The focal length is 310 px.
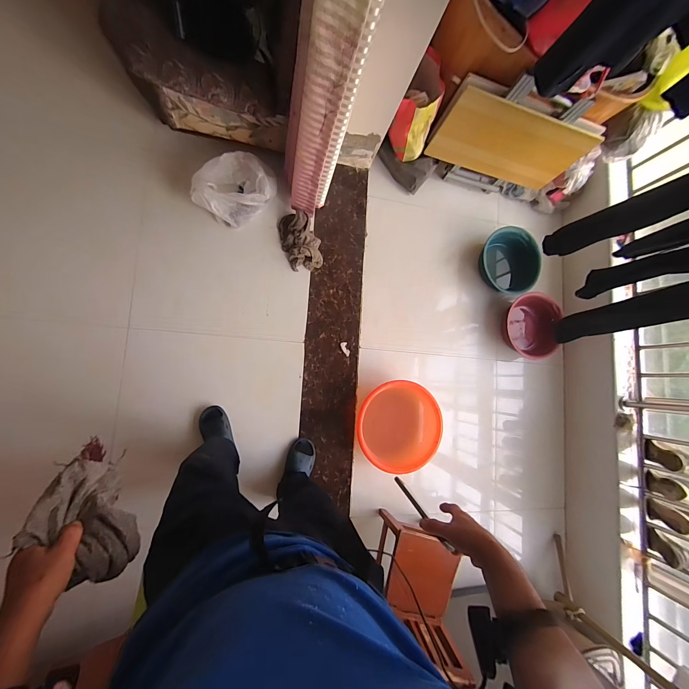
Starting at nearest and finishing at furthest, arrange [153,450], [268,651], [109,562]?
[268,651]
[109,562]
[153,450]

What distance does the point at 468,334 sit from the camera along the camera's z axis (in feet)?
6.63

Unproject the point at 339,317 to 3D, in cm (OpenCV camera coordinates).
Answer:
(-2.2, -13.4, 153.0)

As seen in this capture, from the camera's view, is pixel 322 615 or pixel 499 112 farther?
pixel 499 112

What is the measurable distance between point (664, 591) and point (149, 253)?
108.11 inches

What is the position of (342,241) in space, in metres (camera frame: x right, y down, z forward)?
(-0.007, -0.520, 1.578)

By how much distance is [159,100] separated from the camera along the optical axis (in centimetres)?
124.3

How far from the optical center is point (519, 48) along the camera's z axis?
1134mm

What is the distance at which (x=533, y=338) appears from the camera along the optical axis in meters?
1.79

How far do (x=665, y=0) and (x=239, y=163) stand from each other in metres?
1.35

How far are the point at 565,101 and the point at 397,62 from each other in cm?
73.3

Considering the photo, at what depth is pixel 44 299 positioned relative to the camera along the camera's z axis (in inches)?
56.20

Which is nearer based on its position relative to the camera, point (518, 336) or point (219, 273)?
point (219, 273)

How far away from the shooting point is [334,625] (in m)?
0.30

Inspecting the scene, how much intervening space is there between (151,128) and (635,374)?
2.60 metres

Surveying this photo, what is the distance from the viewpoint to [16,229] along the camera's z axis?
137.5cm

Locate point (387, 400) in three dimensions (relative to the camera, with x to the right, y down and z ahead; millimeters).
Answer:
(194, 250, 1378)

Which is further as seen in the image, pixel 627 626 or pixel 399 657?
pixel 627 626

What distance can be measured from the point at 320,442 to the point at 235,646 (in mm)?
1163

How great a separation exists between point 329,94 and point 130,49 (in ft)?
2.43

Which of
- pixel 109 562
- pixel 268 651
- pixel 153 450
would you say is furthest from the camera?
pixel 153 450

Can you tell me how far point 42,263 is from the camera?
1.42 meters

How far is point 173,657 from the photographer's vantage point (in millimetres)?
302
